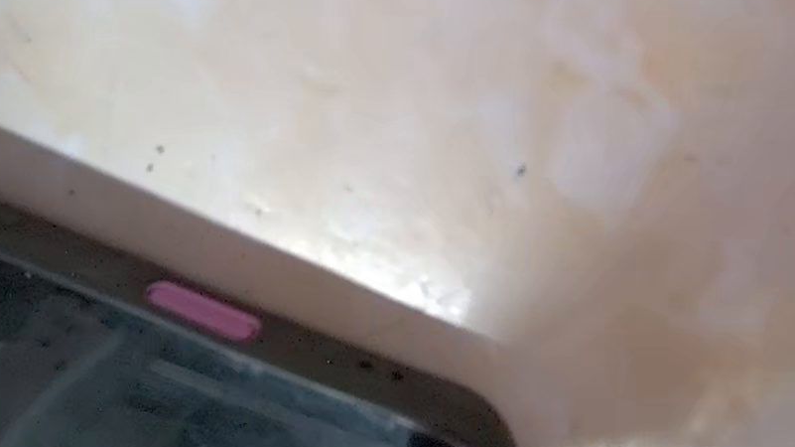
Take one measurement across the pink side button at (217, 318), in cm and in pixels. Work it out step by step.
Actual span ≈ 1.9 cm
Edges: (147, 289), (258, 335)
Apparent span = √((258 - 147)² + (335 - 289)²) = 120 px
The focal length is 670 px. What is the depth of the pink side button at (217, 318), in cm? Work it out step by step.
Distance = focal length × actual span / apparent span = 670 × 1.9 / 120 = 10.6 cm
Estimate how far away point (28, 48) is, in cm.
10.1
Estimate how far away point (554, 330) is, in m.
0.095
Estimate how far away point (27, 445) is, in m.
0.120
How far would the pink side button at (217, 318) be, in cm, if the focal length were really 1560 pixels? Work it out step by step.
Distance = focal length × actual span / apparent span = 1560 × 1.9 / 120 = 24.7 cm
